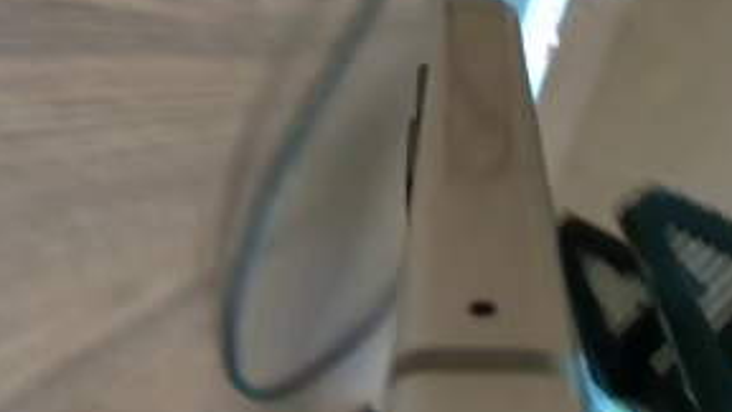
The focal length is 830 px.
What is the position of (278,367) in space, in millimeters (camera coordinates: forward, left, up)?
(414, 42, -80)

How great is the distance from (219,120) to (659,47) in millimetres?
682

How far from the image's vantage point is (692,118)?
846mm

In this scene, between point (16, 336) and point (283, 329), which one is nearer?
point (16, 336)

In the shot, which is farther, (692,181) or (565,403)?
(692,181)

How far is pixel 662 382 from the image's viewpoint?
317 millimetres

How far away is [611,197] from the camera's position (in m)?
0.90

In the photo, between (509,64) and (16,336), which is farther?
(16,336)

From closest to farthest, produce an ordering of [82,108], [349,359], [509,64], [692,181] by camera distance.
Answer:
1. [509,64]
2. [82,108]
3. [349,359]
4. [692,181]

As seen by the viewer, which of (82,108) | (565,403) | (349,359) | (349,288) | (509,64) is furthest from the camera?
(349,359)

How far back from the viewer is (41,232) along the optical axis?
229 mm

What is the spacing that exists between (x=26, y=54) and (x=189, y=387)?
174mm

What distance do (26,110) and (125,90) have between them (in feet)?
0.10

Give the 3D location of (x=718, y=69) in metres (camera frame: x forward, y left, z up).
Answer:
(0.824, -0.362, 0.141)

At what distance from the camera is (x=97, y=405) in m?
0.28

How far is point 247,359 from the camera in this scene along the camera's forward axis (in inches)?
14.90

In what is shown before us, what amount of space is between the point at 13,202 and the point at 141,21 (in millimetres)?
56

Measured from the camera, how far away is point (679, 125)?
0.85 m

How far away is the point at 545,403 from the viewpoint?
2.64 inches

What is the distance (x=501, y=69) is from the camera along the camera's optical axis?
0.13 meters

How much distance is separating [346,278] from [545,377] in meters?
0.38

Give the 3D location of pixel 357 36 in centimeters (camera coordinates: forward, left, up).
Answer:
(34.0, 0.2, 6.7)

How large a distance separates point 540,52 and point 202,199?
0.907 feet
